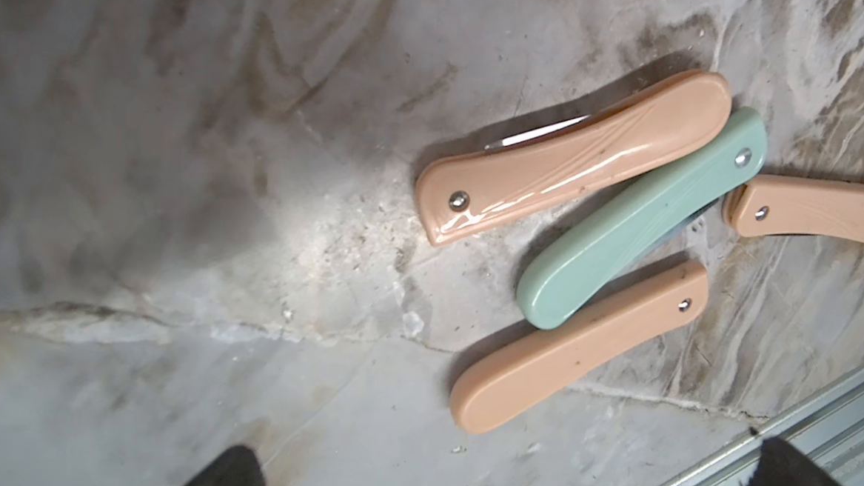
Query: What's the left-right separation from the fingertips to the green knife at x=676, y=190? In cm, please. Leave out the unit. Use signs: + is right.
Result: 5.4
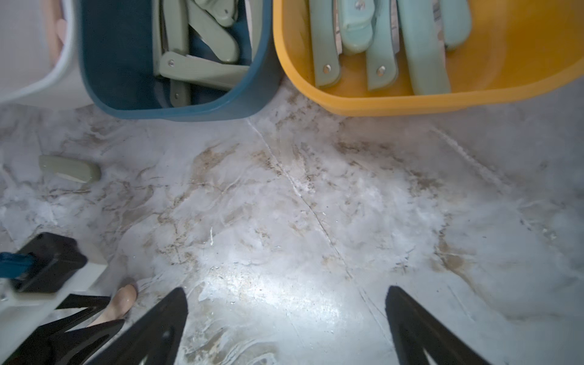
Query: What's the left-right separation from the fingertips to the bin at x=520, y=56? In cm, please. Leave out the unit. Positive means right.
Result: 14.7
